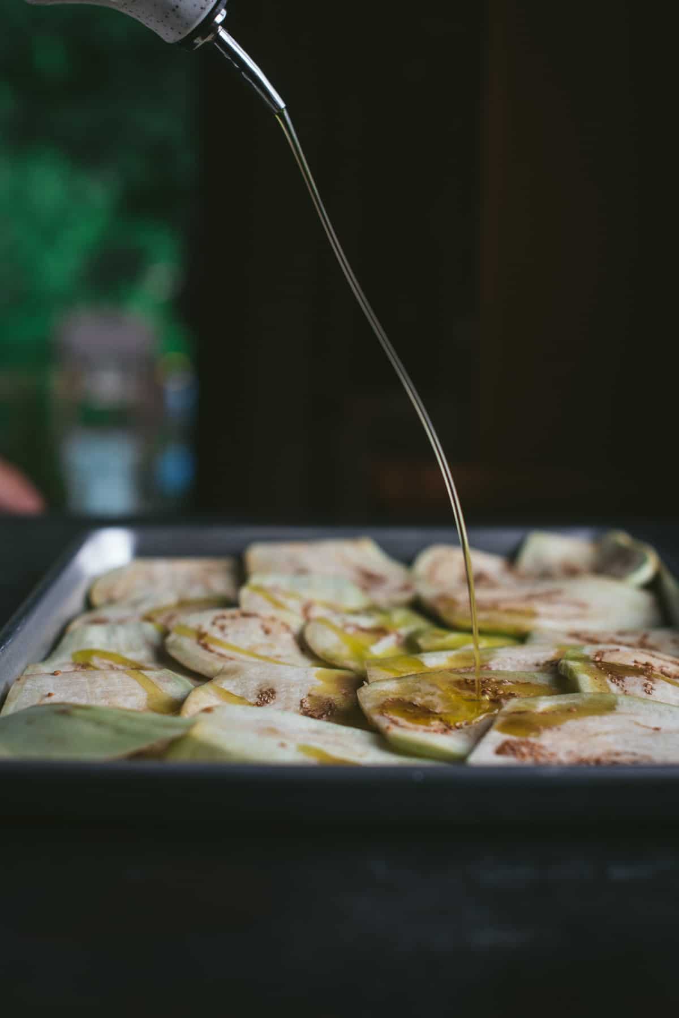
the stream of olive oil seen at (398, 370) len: 337 mm.
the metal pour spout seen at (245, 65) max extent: 57 mm.
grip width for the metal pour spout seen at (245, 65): 9 mm.
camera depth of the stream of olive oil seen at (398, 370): 779 mm.
